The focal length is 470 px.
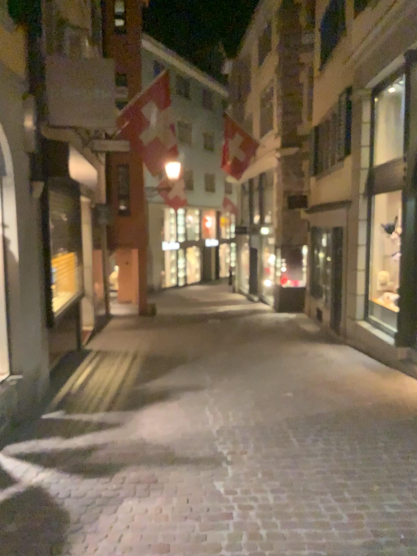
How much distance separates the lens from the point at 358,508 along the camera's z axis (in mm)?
3031

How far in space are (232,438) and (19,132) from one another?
371 centimetres

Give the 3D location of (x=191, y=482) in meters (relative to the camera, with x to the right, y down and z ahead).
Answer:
(-0.12, 1.51, 3.37)

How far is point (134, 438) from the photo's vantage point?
4.18 metres

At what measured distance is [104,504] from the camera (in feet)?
10.1

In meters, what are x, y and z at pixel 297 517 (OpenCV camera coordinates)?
(0.56, 1.53, 2.92)

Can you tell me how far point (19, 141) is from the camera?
4836mm

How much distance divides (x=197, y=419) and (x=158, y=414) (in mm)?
416

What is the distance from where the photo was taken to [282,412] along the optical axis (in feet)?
16.0

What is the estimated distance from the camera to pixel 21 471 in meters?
3.51

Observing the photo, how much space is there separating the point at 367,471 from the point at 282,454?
2.21 ft

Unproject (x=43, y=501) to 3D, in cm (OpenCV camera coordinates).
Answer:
(-108, 151, 309)

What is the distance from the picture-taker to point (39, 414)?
15.5 ft

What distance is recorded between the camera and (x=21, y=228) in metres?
4.81

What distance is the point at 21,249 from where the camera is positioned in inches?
190
